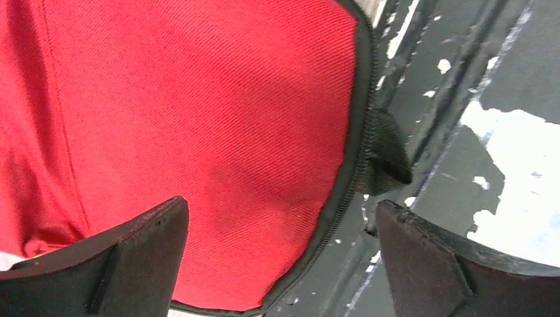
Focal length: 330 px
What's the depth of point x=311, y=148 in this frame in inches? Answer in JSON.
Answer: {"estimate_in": 6.8}
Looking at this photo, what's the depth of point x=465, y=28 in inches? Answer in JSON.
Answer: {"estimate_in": 6.6}
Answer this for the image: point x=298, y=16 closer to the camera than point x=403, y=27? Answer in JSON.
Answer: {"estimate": true}
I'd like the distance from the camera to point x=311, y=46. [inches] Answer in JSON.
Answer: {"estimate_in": 6.0}
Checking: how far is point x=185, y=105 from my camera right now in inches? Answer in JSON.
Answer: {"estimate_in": 6.9}
